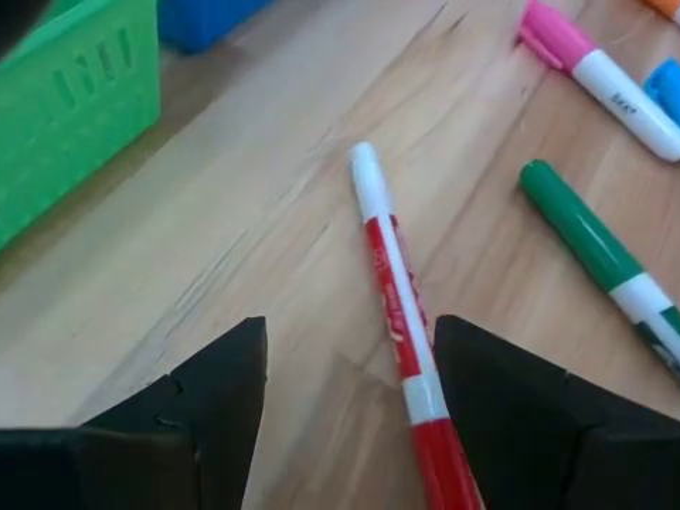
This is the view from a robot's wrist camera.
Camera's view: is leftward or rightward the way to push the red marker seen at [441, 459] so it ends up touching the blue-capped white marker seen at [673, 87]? Rightward
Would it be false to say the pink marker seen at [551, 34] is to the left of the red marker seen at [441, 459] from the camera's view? Yes
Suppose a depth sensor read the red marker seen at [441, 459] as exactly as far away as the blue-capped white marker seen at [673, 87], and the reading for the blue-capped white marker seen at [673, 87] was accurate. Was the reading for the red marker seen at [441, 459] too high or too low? Too high
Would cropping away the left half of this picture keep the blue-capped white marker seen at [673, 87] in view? Yes
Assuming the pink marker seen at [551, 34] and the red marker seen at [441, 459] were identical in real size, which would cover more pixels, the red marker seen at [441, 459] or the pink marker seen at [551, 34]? The red marker
